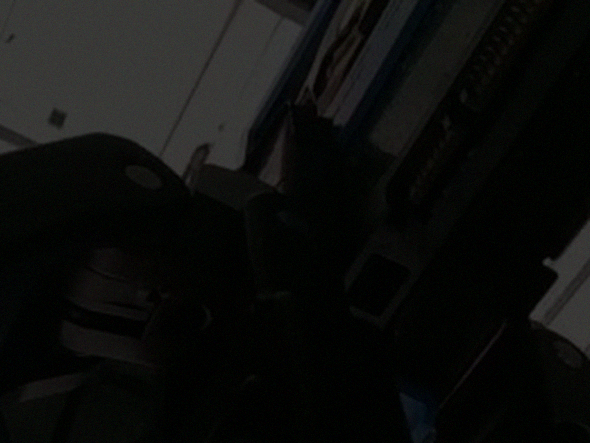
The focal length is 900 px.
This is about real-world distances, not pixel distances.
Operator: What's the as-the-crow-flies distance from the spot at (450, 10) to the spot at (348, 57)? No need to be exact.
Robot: 5 cm
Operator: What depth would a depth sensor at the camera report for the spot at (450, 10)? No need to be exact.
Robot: 14 cm
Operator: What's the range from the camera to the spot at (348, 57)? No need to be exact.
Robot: 18 cm
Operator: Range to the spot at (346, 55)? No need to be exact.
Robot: 19 cm
